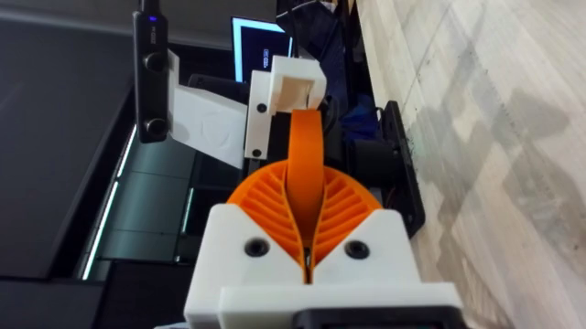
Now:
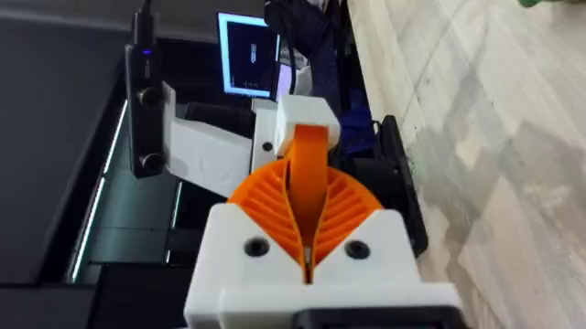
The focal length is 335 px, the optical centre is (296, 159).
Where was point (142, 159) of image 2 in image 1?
[146, 123]
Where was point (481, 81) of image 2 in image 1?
[476, 53]
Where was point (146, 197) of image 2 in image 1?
[157, 200]
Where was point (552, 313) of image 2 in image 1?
[540, 269]
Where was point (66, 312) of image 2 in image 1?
[74, 307]
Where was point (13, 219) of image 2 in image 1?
[28, 215]
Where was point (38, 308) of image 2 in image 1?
[48, 303]
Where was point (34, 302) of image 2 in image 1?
[44, 296]
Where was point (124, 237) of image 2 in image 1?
[134, 238]
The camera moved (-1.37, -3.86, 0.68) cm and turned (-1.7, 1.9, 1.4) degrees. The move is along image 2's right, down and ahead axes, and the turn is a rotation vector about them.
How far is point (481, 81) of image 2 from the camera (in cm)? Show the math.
Match in image 1: (476, 53)
Lens distortion: small
Corrected for the turn = (476, 53) rotated by (1.7, -1.9, -1.4) degrees = (461, 40)
Disparity in y = 40 − 81 = -41 px
Pixels from centre = 40 − 159 = -119 px
Depth = (focal length × move down − pixels from centre × move ahead) ÷ disparity = (335 × (-3.86) − (-119) × 0.68) ÷ (-41) = (-1293.1 − (-80.92)) ÷ (-41) = -1212.18 ÷ (-41) = 29.6 cm
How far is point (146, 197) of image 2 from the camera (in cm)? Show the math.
Match in image 1: (157, 200)
Lens distortion: small
Corrected for the turn = (157, 200) rotated by (1.7, -1.9, -1.4) degrees = (145, 194)
Disparity in y = 194 − 197 = -3 px, too small to triangulate
Depth ≈ 388.1 cm
